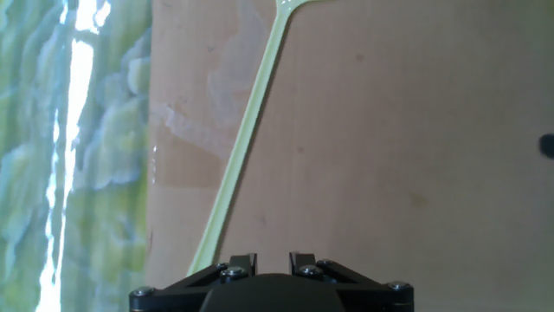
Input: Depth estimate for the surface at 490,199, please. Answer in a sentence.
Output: I'd say 32.8cm.
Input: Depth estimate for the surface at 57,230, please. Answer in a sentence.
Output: I'd say 35.1cm.
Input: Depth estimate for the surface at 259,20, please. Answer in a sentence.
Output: I'd say 33.3cm.
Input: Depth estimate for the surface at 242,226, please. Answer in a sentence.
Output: I'd say 33.8cm.
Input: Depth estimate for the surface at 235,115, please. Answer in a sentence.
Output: I'd say 33.5cm.
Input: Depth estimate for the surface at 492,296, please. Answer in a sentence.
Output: I'd say 33.0cm.
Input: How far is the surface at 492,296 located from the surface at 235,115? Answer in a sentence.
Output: They're about 26.4cm apart.
